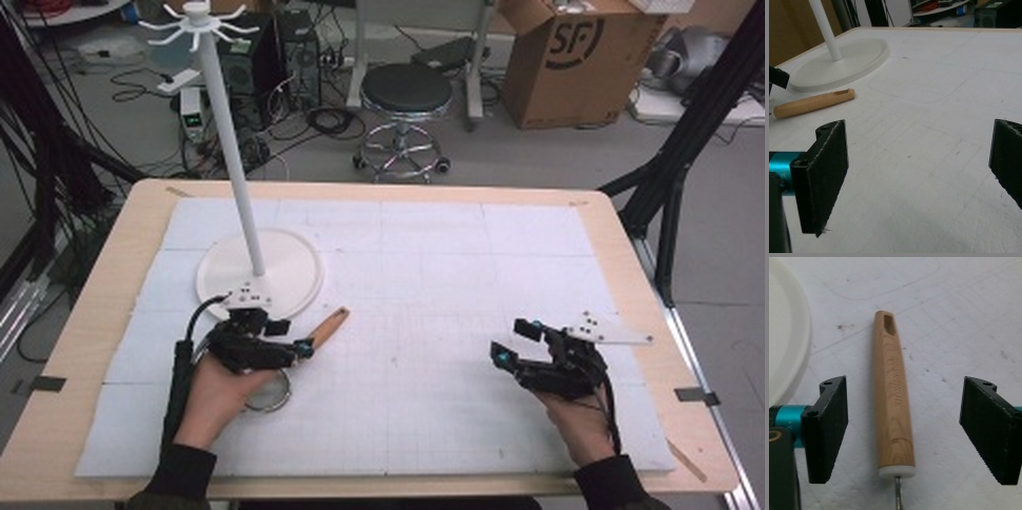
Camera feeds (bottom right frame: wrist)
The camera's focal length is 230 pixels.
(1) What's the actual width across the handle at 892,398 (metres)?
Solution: 0.021 m.
